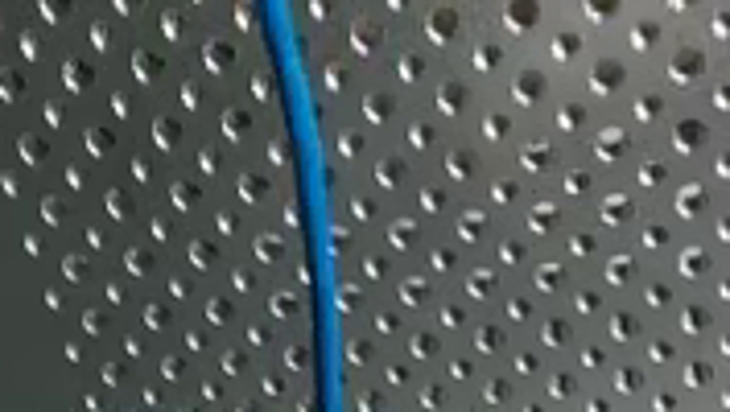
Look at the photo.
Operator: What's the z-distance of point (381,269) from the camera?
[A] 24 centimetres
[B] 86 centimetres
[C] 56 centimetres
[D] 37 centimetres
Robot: [D] 37 centimetres
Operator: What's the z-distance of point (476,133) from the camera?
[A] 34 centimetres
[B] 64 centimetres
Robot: [A] 34 centimetres
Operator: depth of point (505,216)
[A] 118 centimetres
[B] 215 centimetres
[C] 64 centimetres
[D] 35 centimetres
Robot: [D] 35 centimetres
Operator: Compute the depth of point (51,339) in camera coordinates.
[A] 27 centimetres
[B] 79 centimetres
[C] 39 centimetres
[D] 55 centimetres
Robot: [C] 39 centimetres
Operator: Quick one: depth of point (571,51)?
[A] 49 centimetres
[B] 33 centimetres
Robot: [B] 33 centimetres
